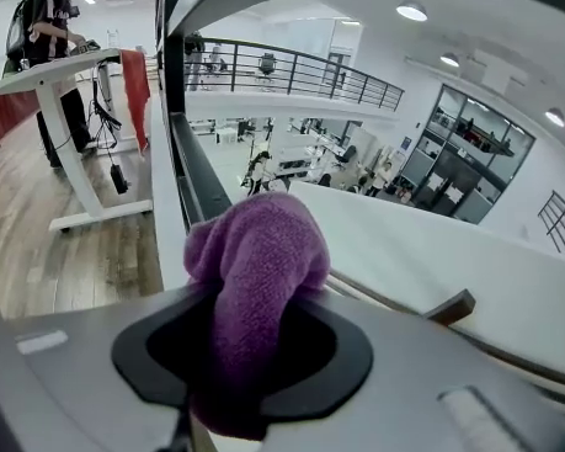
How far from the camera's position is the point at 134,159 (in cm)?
105.1

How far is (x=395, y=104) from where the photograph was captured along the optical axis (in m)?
5.367

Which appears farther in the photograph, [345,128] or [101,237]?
[345,128]

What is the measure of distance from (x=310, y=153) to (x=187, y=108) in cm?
365.6

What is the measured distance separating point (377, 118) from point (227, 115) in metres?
4.877

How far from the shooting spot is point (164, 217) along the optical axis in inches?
28.58

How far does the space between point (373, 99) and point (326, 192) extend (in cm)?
495.7

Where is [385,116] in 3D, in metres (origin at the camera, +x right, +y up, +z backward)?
(3.539, 3.393, -5.171)

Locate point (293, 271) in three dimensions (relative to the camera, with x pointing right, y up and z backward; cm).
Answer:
(0.5, -2.1, -8.8)

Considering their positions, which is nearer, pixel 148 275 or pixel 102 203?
pixel 148 275

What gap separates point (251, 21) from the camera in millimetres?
4731

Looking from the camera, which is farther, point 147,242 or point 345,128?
point 345,128

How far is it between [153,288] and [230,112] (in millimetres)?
3066

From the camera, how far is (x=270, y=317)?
3.45 inches

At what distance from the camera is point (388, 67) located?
164.25 inches

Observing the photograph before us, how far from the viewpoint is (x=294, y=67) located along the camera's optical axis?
2.795 m

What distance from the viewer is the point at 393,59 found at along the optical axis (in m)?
4.020
